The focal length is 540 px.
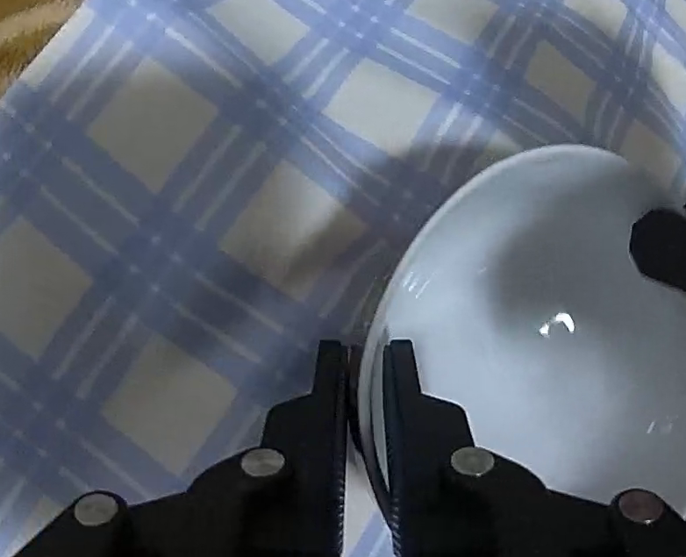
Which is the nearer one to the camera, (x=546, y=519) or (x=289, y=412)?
(x=546, y=519)

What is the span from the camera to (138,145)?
0.454ft

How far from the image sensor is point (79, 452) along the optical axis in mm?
126

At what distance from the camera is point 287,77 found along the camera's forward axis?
15.6 cm

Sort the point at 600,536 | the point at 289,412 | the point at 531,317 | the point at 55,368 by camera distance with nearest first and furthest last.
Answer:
the point at 600,536 < the point at 289,412 < the point at 55,368 < the point at 531,317

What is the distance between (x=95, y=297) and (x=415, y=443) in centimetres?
9.3

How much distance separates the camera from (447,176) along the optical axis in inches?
6.42

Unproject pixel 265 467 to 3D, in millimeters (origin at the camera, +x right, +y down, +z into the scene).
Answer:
(-12, 30, 81)

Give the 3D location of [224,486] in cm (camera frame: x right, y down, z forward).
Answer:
(-1.8, 3.2, 7.7)

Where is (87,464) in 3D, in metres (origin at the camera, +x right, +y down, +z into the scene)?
(-0.067, 0.050, 0.126)

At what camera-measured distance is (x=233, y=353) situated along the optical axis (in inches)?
5.50

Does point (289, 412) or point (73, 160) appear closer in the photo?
point (289, 412)

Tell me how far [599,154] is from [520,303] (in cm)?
4.8

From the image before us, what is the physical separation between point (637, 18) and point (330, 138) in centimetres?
17.3

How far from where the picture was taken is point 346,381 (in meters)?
0.113

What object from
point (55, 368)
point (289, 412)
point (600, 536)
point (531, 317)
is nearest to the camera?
point (600, 536)

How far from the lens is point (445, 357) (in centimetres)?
14.6

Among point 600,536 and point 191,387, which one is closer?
point 600,536

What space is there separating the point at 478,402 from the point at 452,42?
0.405ft

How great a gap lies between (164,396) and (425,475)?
0.079 metres

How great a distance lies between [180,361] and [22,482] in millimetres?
58

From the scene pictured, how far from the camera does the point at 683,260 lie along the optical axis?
11.8 cm

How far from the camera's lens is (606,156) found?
123mm
